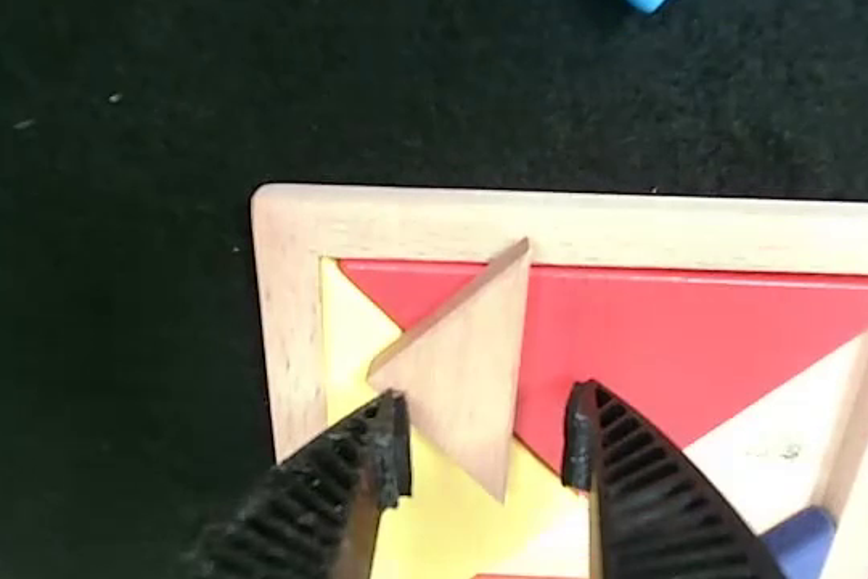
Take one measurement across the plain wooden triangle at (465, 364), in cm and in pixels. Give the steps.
True span ≈ 2.5 cm
Opposite edges: (379, 355), (518, 371)
Apparent span = √((518 - 379)² + (371 - 355)²) = 140 px
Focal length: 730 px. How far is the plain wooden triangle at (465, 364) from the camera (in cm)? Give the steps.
Distance from the camera = focal length · true span / apparent span = 730 · 2.5 / 140 = 13.0 cm
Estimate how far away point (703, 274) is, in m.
0.12
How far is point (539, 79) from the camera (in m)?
0.11
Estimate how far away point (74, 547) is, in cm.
15.7
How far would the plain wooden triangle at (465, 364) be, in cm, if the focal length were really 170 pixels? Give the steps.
Distance from the camera = focal length · true span / apparent span = 170 · 2.5 / 140 = 3.0 cm
